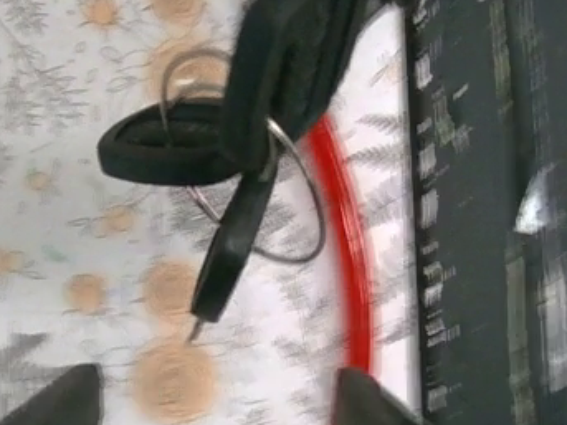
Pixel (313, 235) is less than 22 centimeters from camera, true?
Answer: no
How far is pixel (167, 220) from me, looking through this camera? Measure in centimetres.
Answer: 33.4
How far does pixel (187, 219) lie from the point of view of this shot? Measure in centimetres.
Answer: 33.6
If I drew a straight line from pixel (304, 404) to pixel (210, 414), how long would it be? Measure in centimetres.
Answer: 4.4
